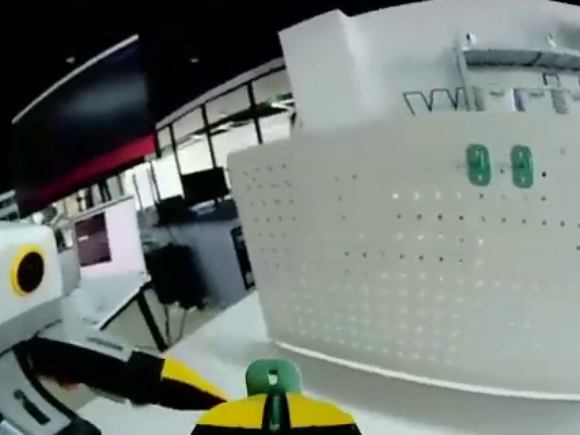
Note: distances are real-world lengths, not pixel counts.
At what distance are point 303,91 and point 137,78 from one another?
7.905 feet

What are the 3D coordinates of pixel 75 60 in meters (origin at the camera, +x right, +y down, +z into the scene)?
(-1.790, -1.468, 1.699)

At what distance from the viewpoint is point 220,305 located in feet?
8.393

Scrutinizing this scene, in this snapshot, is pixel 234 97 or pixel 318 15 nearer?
pixel 318 15

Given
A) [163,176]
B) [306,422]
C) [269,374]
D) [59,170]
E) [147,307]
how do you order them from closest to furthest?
[306,422] → [269,374] → [59,170] → [147,307] → [163,176]

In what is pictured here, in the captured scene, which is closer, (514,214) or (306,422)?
(306,422)

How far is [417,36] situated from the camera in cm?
215.0

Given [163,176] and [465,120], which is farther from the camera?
[163,176]

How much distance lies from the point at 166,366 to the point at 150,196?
5746mm

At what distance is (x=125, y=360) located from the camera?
13.7cm

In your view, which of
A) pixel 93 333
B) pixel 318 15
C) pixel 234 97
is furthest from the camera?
pixel 234 97

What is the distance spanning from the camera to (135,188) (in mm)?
5290

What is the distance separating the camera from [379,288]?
14.53 inches

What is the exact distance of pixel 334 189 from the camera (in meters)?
0.372

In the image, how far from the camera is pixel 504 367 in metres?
0.272

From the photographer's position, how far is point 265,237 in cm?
46.8

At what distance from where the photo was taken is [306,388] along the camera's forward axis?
0.400 meters

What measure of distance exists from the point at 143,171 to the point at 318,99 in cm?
402.7

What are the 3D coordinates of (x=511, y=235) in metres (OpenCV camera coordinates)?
(0.246, 0.009, 0.251)

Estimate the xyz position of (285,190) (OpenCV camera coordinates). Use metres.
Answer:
(-0.006, -0.039, 0.418)

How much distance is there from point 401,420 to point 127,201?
82.2 cm

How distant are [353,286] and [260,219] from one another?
7.15 inches

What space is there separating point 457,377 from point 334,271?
25.0 centimetres
